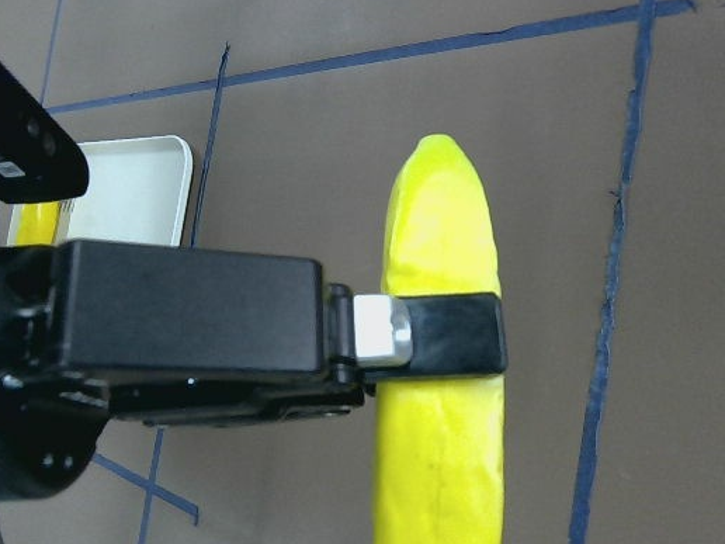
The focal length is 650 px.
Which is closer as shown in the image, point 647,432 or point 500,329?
point 500,329

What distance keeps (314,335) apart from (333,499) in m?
0.37

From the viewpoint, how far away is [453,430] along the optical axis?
16.7cm

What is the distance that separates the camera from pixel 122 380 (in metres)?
0.13

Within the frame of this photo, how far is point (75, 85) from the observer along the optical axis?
0.83 meters

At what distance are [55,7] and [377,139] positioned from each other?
66.5cm

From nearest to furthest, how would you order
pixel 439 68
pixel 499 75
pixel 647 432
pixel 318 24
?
pixel 647 432, pixel 499 75, pixel 439 68, pixel 318 24

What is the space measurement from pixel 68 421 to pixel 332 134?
417 mm

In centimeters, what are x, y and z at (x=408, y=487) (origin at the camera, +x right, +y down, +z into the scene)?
(1.1, 5.3, 16.2)

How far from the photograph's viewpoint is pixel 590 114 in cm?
39.7

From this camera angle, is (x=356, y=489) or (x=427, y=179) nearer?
(x=427, y=179)

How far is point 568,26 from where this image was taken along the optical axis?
414mm

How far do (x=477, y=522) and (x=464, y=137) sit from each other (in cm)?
33.1

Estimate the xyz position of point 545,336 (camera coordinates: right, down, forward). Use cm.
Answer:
(11.0, 3.9, 39.6)

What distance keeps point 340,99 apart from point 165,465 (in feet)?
1.22

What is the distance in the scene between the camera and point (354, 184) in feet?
1.67

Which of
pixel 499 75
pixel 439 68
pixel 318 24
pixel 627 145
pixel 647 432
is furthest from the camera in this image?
pixel 318 24

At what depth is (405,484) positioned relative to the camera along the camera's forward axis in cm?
16.2

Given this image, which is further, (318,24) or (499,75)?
(318,24)

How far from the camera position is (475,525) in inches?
6.37

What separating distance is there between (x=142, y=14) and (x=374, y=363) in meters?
0.72

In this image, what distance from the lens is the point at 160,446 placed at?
2.013ft

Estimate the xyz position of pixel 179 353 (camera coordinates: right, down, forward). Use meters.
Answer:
(-0.037, 0.016, 0.130)
